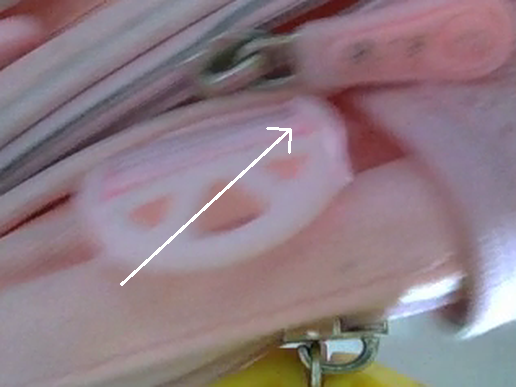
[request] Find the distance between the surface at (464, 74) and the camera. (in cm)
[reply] The camera sees the surface at (464, 74) at a depth of 8.7 centimetres.
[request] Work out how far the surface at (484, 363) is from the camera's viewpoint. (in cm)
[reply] The scene depth at the surface at (484, 363) is 18.1 centimetres.
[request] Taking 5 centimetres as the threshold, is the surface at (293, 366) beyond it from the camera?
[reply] yes
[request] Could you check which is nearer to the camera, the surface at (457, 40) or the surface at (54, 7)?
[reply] Looking at the surface at (457, 40) and the surface at (54, 7), what sits nearer the lens is the surface at (457, 40).
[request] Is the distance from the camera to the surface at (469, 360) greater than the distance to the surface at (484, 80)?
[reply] yes
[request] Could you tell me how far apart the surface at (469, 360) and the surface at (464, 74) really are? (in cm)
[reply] The surface at (469, 360) and the surface at (464, 74) sit about 11.8 centimetres from each other.
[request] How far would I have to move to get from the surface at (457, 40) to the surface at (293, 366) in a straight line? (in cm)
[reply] Going straight from the surface at (457, 40) to the surface at (293, 366) covers 4.9 centimetres.
